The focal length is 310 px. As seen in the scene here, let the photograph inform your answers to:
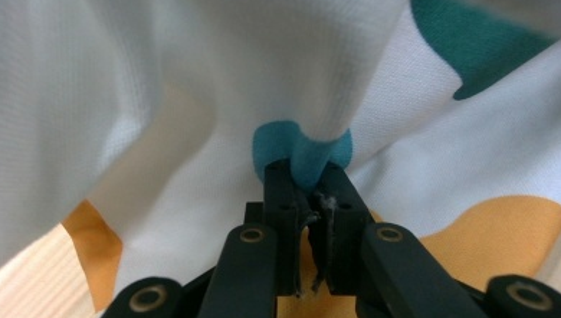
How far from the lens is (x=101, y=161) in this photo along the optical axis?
0.104 metres

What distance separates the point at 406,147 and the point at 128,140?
107mm

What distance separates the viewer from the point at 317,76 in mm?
80

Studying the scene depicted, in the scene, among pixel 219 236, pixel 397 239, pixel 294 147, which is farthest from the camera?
pixel 219 236

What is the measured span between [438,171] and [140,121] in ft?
0.369

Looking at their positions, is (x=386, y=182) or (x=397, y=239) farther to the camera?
(x=386, y=182)

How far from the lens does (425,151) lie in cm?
12.9

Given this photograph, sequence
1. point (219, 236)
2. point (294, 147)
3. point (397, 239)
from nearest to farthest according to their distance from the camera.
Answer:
point (397, 239) < point (294, 147) < point (219, 236)

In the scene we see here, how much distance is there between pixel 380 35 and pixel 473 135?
82 millimetres

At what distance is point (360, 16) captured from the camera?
6.7 cm

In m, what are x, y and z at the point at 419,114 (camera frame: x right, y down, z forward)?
(0.047, -0.015, 0.107)

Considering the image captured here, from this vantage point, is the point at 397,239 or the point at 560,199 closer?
the point at 397,239

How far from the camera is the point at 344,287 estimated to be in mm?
77

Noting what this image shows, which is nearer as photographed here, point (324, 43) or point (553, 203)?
point (324, 43)

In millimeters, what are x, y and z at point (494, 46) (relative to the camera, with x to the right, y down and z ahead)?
(71, -37, 105)

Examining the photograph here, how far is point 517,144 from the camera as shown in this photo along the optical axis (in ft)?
0.401

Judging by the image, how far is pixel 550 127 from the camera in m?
0.121

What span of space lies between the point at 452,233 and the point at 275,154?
6.8cm

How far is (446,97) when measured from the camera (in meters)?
0.106

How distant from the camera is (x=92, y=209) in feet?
0.491

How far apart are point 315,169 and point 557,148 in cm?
9.4

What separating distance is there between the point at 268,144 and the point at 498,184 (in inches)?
3.39

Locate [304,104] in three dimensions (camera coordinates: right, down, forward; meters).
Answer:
(0.007, -0.016, 0.090)
